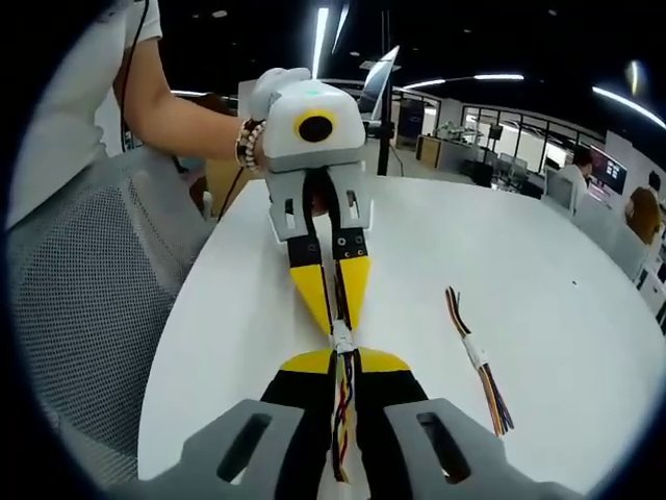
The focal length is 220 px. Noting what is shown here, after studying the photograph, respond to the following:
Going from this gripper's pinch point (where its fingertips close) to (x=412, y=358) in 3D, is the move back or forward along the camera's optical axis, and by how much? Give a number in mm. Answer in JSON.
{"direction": "forward", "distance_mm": 24}

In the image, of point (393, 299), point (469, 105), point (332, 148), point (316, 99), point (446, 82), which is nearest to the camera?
point (316, 99)

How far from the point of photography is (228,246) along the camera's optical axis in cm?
26.9

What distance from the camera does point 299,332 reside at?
170 mm

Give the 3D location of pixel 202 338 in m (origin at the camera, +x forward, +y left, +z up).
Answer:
(0.153, 0.120, -0.073)

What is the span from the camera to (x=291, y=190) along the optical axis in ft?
0.533

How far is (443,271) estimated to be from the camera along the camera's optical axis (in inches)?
9.63

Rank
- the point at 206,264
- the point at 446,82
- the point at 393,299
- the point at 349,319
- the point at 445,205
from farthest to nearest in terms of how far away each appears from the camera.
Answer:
1. the point at 446,82
2. the point at 445,205
3. the point at 206,264
4. the point at 393,299
5. the point at 349,319

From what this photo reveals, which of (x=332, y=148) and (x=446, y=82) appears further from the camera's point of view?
(x=446, y=82)

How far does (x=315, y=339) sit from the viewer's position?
0.166 meters

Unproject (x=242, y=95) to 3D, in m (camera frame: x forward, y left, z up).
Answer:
(4.511, 2.722, 4.405)

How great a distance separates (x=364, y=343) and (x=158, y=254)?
25.7 centimetres

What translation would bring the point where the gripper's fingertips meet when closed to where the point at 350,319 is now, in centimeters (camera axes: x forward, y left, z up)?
(2.8, 0.4, 0.7)

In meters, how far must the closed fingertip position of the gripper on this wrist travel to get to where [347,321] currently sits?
0.030

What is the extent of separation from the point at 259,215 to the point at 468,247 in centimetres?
34.0

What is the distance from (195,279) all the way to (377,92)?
0.603 metres

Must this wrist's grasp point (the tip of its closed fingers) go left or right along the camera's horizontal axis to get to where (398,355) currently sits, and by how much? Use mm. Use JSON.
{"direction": "right", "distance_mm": 33}

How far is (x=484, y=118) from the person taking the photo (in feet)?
14.287

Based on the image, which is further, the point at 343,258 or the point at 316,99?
the point at 343,258

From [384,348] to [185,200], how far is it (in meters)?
0.323

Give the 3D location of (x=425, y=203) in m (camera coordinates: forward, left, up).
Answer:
(0.428, -0.176, 0.104)

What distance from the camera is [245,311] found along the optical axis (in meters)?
0.183

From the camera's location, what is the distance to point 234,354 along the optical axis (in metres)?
0.146

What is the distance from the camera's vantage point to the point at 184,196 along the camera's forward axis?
259mm

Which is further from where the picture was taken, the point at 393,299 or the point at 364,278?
the point at 393,299

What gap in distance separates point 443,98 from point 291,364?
6.999m

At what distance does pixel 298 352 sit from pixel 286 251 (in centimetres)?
14.0
